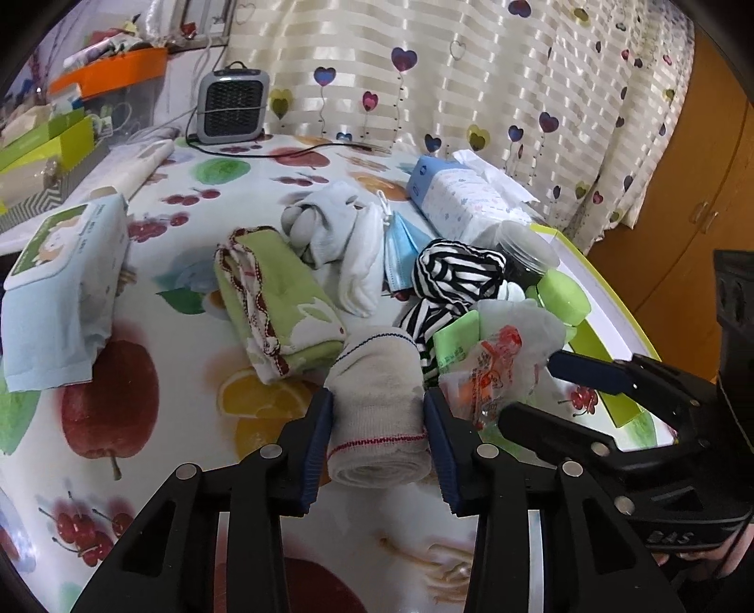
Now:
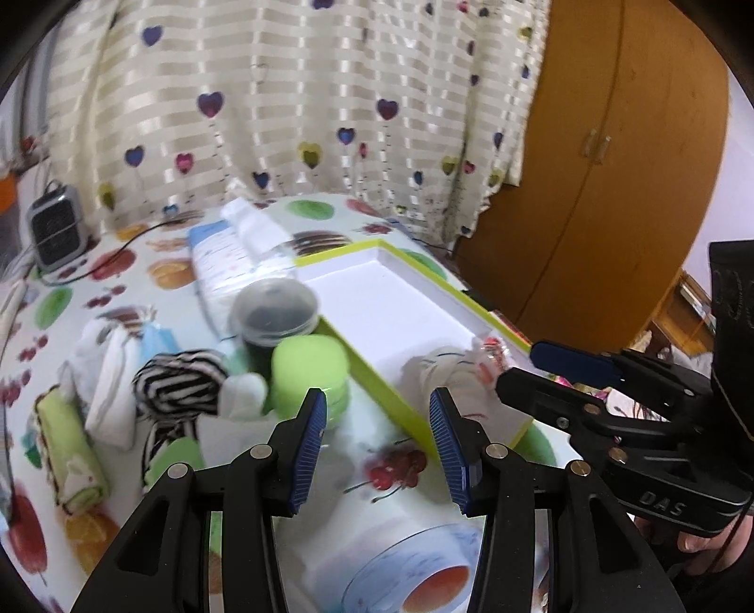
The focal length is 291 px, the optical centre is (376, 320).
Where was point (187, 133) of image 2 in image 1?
[377, 75]
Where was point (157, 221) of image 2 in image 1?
[338, 141]
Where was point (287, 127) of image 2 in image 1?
[466, 106]
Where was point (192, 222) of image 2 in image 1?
[381, 154]
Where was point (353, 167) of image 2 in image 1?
[511, 162]
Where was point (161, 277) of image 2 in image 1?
[368, 186]
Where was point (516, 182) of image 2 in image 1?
[631, 225]
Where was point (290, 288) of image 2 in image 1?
[535, 236]
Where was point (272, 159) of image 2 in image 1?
[446, 129]
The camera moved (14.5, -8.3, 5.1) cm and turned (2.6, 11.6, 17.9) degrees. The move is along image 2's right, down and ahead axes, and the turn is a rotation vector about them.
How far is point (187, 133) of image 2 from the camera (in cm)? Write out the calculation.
Same point in image 1: (377, 75)
Lens distortion: too large to triangulate
Estimated depth ≈ 42.4 cm
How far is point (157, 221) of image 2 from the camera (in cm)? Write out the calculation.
Same point in image 1: (338, 141)
Lens distortion: too large to triangulate
Estimated depth ≈ 40.7 cm
